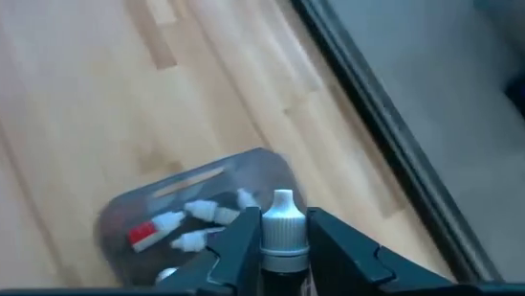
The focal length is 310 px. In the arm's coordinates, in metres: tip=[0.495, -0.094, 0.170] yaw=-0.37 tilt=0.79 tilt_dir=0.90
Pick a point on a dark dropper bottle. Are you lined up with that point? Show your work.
Dark dropper bottle: pixel (280, 251)
Going straight down, the gripper lands at: (290, 224)
Offset right in the image: about -0.007 m
Offset up in the image: about -0.011 m
Image right, in the arm's axes = (cos(yaw), sin(yaw)) = (cos(-0.37), sin(-0.37)) = (0.932, -0.362)
Image up, in the arm's axes = (-sin(yaw), cos(yaw)) = (0.362, 0.932)
Move = offset right * image right + offset up * image up = -0.007 * (0.932, -0.362) + (-0.011) * (0.362, 0.932) = (-0.011, -0.008) m
Target = tip + move = (0.495, -0.094) + (-0.011, -0.008) = (0.484, -0.102) m
Length of the move = sqrt((-0.011)^2 + (-0.008)^2) = 0.014 m
Lined up (within 0.02 m)? 0.014 < 0.02, so yes
